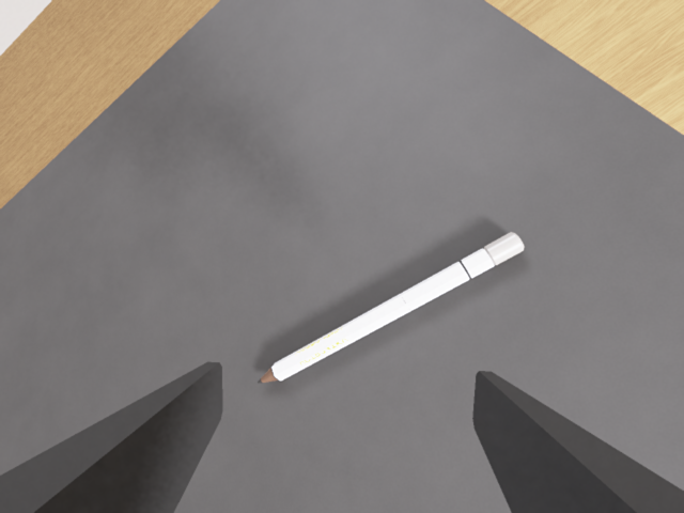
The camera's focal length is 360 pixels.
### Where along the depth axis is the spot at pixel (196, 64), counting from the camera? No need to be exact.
32cm

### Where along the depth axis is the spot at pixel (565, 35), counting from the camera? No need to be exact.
116cm

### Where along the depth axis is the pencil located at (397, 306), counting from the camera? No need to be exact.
17cm

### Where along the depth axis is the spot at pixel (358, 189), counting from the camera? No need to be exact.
21cm

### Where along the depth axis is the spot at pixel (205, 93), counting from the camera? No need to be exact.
30cm

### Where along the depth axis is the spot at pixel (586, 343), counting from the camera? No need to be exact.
14cm

